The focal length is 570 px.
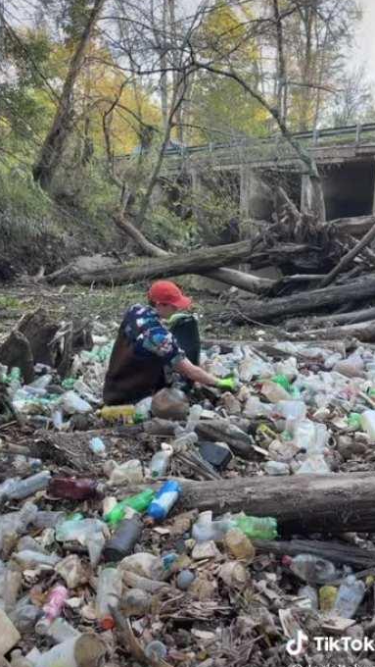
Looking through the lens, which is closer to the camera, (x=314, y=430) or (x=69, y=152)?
(x=314, y=430)

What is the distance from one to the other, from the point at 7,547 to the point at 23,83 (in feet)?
14.5

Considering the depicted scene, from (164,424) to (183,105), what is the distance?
33.8 feet

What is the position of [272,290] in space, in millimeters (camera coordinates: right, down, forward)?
(1135, -567, 7612)

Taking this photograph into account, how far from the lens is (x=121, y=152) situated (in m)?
13.8

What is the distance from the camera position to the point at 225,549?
1.89 m

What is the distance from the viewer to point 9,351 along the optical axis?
3.90 meters

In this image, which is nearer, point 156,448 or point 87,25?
point 156,448

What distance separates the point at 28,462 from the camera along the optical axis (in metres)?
2.57

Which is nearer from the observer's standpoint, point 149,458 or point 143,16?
point 149,458

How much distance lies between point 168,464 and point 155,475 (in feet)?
0.32

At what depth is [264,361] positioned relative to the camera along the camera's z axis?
4.52 m

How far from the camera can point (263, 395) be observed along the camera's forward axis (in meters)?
3.67

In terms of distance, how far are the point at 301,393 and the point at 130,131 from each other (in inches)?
422

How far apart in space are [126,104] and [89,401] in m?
11.0

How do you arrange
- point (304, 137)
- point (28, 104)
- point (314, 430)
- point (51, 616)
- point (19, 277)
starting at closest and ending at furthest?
point (51, 616)
point (314, 430)
point (28, 104)
point (19, 277)
point (304, 137)

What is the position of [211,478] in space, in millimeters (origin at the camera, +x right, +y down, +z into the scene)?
(103, 609, 2402)

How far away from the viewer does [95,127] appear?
11387 mm

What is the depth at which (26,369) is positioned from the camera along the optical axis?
3901 mm

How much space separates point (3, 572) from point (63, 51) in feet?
32.1

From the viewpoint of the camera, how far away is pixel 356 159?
54.3 ft

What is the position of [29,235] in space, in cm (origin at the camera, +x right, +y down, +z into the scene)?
(-271, -167, 986)

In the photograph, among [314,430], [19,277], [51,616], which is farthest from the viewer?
[19,277]
